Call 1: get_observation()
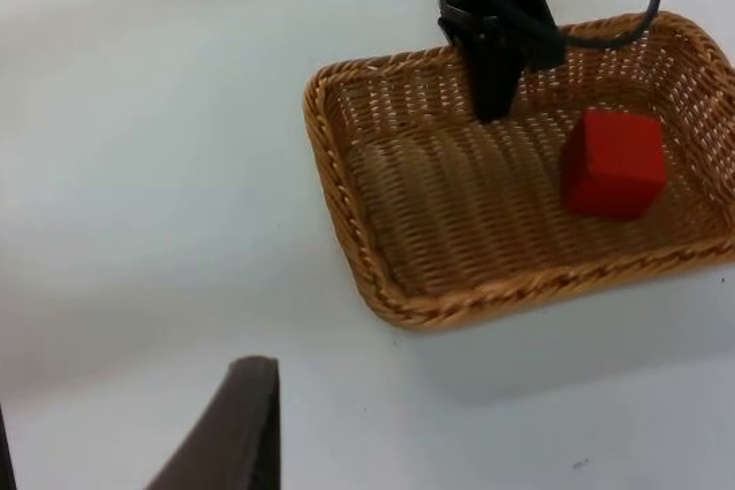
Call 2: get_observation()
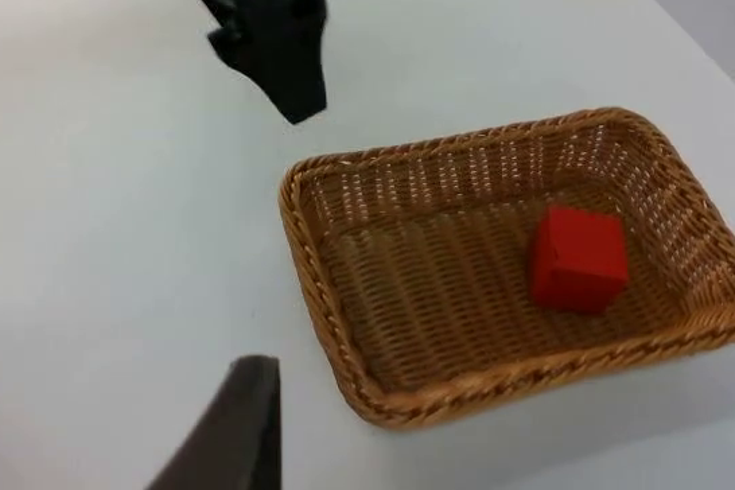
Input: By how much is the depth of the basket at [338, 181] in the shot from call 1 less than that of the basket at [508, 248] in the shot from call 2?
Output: 3.6 inches
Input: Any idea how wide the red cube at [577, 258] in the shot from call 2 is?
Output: 2.5 inches
